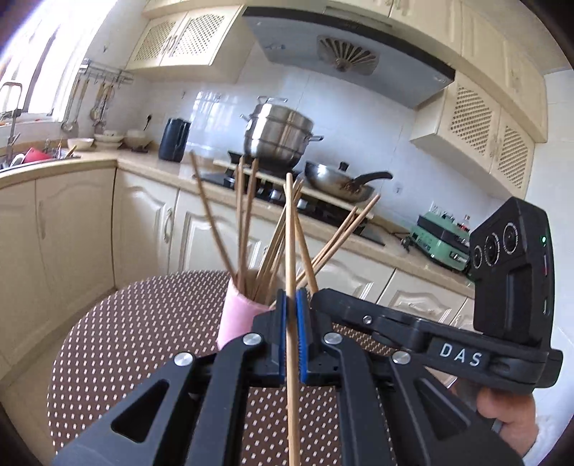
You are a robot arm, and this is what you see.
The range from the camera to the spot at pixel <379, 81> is 83.3cm.
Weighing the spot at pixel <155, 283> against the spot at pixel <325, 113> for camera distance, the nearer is the spot at pixel <155, 283>.
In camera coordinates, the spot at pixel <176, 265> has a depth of 80.0cm.
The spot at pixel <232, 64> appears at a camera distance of 89.7cm.
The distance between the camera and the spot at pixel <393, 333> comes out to 8.7cm.
